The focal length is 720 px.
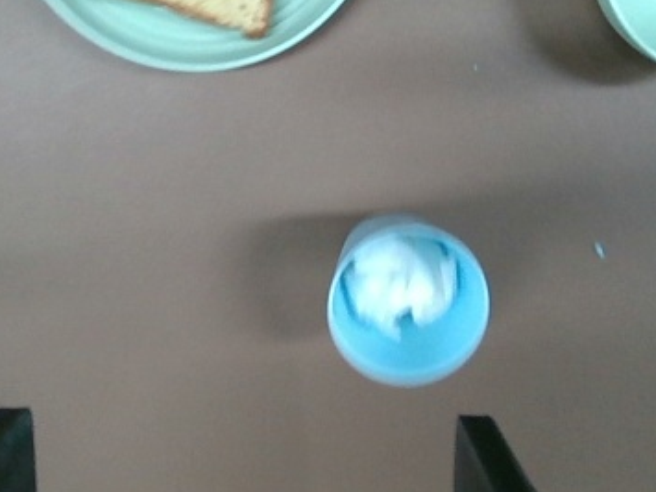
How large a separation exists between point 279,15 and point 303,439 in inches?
10.17

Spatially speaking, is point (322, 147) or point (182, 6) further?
point (322, 147)

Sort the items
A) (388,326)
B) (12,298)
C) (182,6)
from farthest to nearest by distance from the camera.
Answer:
(12,298)
(388,326)
(182,6)

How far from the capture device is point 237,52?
1.242ft

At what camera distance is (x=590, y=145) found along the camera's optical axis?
421mm

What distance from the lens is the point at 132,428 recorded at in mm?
451

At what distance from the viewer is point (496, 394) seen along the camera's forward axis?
461 millimetres

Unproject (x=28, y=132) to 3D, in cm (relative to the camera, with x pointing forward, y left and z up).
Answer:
(39.7, 17.2, 6.5)

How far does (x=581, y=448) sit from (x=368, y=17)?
30.0 centimetres

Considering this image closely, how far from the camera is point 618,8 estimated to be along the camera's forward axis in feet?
1.153

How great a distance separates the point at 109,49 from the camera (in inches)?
14.45

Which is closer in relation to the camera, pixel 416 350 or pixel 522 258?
pixel 416 350

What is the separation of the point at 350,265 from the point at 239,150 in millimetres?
93

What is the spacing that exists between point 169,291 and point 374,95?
0.167 m

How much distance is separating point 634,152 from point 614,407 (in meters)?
0.161

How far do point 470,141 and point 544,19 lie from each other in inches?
3.13

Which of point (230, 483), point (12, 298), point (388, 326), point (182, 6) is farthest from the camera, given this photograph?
point (230, 483)

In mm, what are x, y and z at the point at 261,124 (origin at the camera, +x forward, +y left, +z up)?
(405, 38, 70)

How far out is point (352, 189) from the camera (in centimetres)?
41.9

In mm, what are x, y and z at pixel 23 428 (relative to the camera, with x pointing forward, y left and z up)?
(145, 62, -37)

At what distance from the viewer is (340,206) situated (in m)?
0.422

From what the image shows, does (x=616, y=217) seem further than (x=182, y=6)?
Yes

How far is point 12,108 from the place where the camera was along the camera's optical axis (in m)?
0.393
